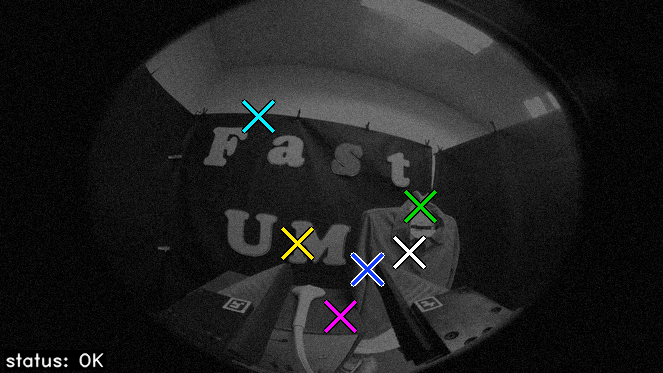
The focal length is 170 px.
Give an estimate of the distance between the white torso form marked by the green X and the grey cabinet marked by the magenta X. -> About 48.9 cm
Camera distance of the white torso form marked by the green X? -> About 52.2 cm
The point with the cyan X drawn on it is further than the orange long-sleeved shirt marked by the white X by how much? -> About 52.9 cm
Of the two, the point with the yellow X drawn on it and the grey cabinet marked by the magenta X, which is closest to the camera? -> The grey cabinet marked by the magenta X
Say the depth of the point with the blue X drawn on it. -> About 44.5 cm
